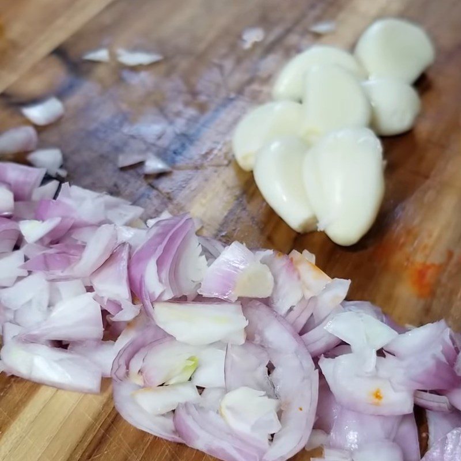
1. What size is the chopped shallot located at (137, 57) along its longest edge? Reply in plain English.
close to 13 millimeters
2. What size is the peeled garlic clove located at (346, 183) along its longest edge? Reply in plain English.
close to 27 millimeters
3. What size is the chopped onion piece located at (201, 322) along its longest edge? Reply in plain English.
close to 20 millimeters
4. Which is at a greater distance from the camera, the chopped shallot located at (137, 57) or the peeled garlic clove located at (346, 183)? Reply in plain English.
Farther: the chopped shallot
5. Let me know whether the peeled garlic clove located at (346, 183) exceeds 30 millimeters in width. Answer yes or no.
No.
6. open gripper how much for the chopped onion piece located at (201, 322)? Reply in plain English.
It's about 9 millimeters across.
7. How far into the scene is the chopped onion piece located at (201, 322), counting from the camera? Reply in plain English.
The depth is 195 millimeters.
